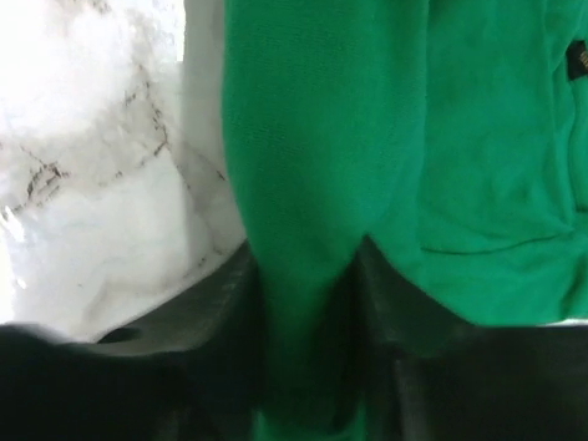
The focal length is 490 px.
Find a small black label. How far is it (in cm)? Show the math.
Position in the image: (579, 60)
Opposite edges: (578, 41), (582, 78)
Span in the image = √((582 - 578)² + (78 - 41)²) = 37 px
Actual span ≈ 1.7 cm
Depth = focal length × actual span / span in the image = 490 × 1.7 / 37 = 22.5 cm
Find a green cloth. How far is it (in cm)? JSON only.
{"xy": [405, 110], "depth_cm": 13.1}
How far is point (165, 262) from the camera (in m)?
0.168
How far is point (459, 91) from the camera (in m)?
0.191
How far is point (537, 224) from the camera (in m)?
0.212
